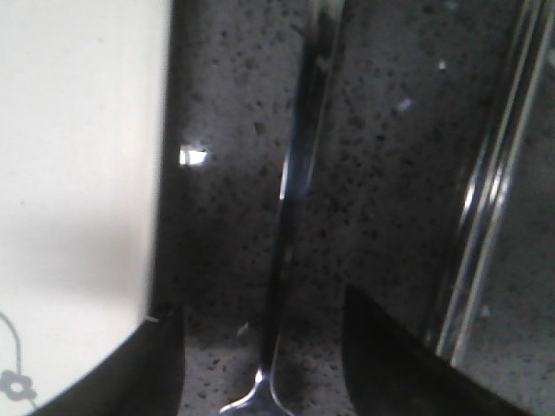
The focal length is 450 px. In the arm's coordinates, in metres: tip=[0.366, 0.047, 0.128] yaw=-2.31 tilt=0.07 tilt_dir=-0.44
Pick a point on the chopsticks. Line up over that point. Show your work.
Chopsticks: pixel (486, 203)
Where the gripper would land: (269, 305)
Error right in the picture ≈ 0.058 m
Error up in the picture ≈ 0.028 m
Picture right, in the arm's axes = (cos(yaw), sin(yaw)) = (cos(-2.31), sin(-2.31)) = (-0.674, -0.739)
Picture up, in the arm's axes = (-sin(yaw), cos(yaw)) = (0.739, -0.674)
Move = error right × picture right + error up × picture up = 0.058 × (-0.674, -0.739) + 0.028 × (0.739, -0.674) = (-0.018, -0.062) m
Target = tip + move = (0.366, 0.047) + (-0.018, -0.062) = (0.348, -0.015) m
Distance to move = √((-0.018)² + (-0.062)²) = 0.065 m
Lined up to begin with (within 0.02 m)? 0.065 ≥ 0.02, so no
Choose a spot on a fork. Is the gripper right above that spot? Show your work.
Fork: pixel (288, 231)
Where the gripper would land: (269, 305)
Error right in the picture ≈ 0.005 m
Error up in the picture ≈ 0.022 m
Picture right, in the arm's axes = (cos(yaw), sin(yaw)) = (cos(-2.31), sin(-2.31)) = (-0.674, -0.739)
Picture up, in the arm's axes = (-sin(yaw), cos(yaw)) = (0.739, -0.674)
Move = error right × picture right + error up × picture up = 0.005 × (-0.674, -0.739) + 0.022 × (0.739, -0.674) = (0.013, -0.019) m
Target = tip + move = (0.366, 0.047) + (0.013, -0.019) = (0.379, 0.028) m
Distance to move = √(0.013² + (-0.019)²) = 0.023 m
Lined up (within 0.02 m)? 0.023 ≥ 0.02, so no
